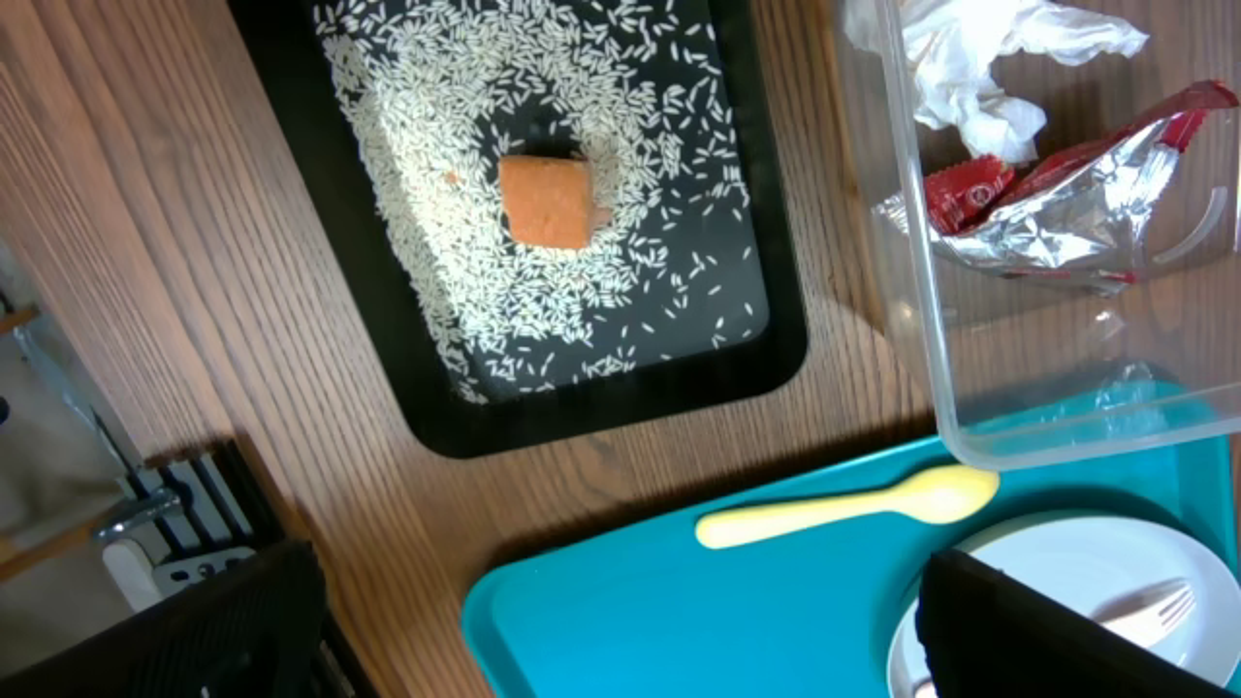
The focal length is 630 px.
Which half of the photo would you search to find the part of the white napkin seen at (x=962, y=31), left or right? right
If this photo were rotated a quarter turn anticlockwise, which part would the white napkin seen at (x=962, y=31) end up in, top or bottom? top
